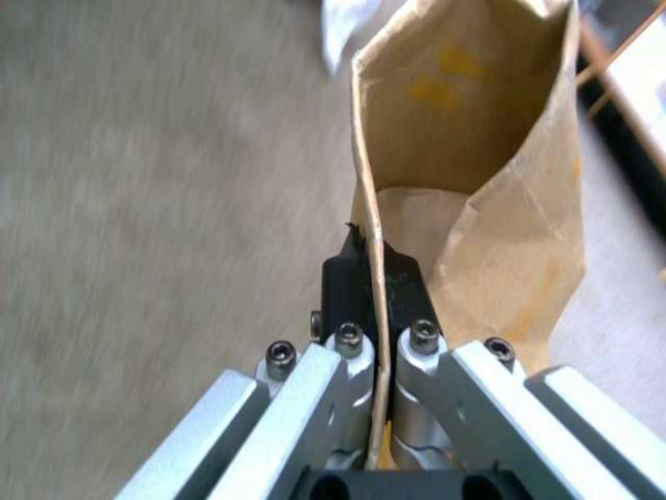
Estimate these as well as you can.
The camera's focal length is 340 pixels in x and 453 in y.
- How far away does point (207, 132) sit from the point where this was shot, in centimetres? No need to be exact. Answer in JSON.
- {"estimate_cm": 35}
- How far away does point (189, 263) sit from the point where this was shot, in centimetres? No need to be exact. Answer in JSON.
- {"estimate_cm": 28}
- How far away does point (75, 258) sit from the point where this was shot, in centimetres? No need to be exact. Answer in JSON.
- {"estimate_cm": 24}
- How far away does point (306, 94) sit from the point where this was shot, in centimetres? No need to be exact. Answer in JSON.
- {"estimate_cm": 48}
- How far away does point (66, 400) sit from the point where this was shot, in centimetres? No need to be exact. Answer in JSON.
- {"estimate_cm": 20}
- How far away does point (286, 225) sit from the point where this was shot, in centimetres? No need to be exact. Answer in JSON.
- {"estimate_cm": 35}
